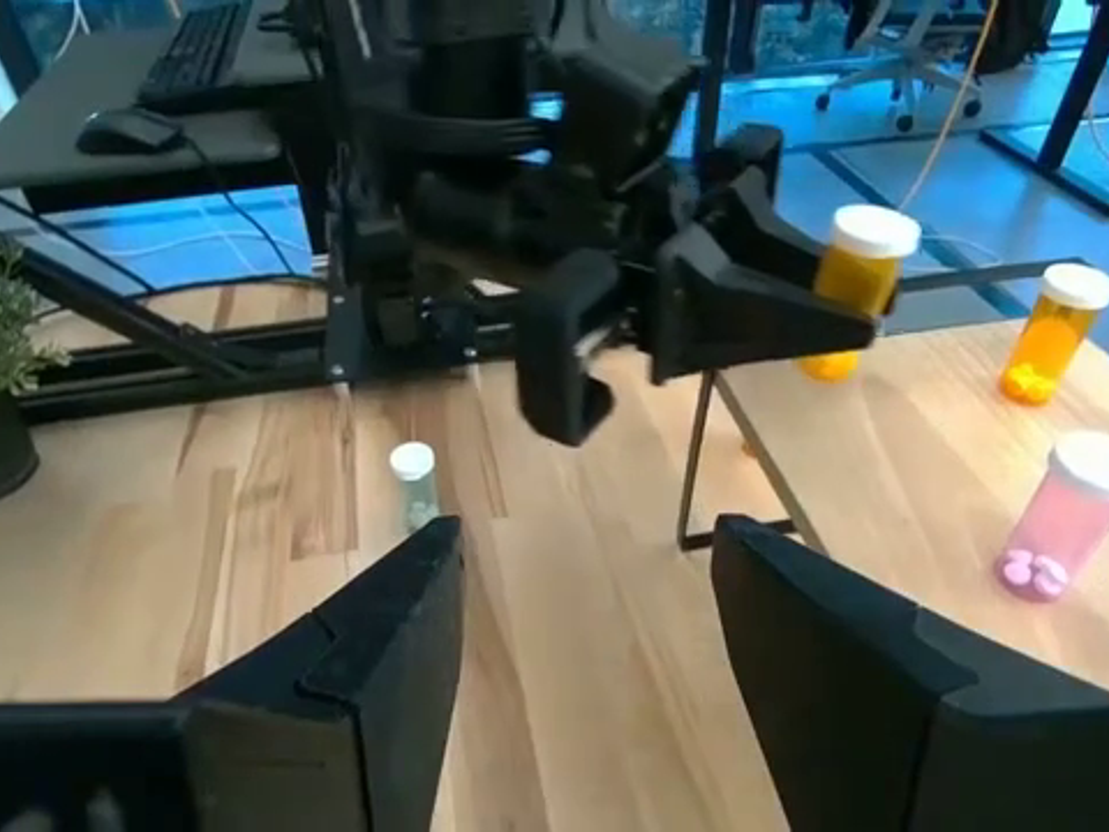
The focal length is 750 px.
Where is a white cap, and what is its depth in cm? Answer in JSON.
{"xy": [876, 232], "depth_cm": 28.4}
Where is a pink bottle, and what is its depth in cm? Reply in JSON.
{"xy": [1098, 481], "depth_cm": 23.6}
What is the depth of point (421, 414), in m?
0.593
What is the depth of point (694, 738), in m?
0.388
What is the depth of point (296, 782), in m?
0.047
